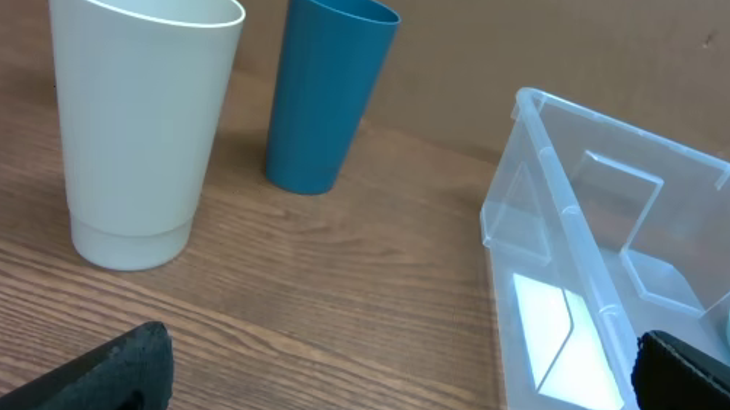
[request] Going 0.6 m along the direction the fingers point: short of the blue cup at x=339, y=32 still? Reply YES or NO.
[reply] NO
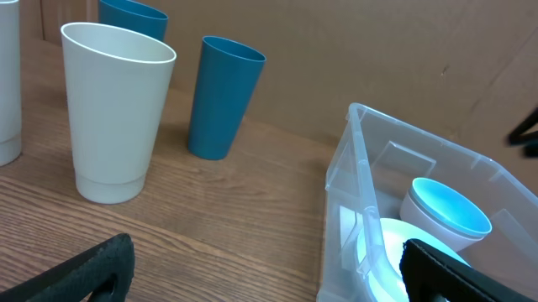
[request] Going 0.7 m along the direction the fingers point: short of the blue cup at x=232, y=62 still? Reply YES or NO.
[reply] NO
